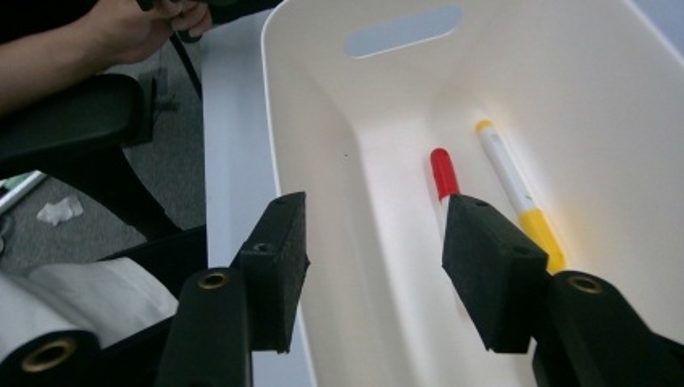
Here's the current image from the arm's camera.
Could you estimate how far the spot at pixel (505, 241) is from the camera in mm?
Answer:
74mm
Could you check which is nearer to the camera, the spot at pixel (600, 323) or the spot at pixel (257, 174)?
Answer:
the spot at pixel (600, 323)
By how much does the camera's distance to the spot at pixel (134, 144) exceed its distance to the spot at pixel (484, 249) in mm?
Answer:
1210mm
